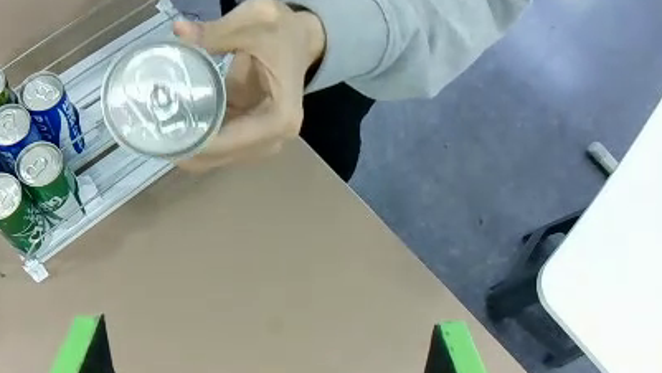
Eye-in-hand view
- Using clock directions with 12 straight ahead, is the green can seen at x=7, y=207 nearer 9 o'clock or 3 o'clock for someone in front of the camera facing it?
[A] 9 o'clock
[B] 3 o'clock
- [B]
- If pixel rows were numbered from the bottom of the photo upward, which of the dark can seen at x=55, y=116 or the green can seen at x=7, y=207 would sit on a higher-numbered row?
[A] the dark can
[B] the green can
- [A]
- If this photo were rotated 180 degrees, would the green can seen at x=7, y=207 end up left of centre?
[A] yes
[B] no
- [B]
